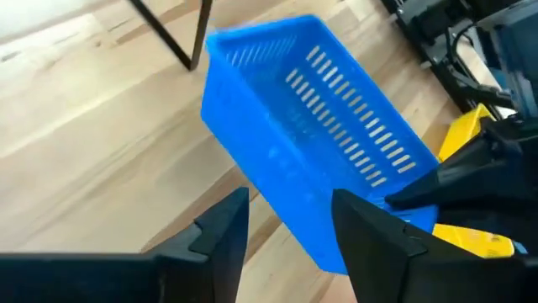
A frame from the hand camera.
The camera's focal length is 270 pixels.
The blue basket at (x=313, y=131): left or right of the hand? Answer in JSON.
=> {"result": "right"}
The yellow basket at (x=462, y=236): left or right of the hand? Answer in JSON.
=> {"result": "right"}
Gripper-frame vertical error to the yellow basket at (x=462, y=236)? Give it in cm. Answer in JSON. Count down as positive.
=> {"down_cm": 18.2}
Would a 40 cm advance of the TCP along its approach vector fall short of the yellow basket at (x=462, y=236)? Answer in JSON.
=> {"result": false}
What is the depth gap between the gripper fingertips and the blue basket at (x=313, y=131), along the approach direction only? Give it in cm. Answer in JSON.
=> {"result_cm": 17.9}
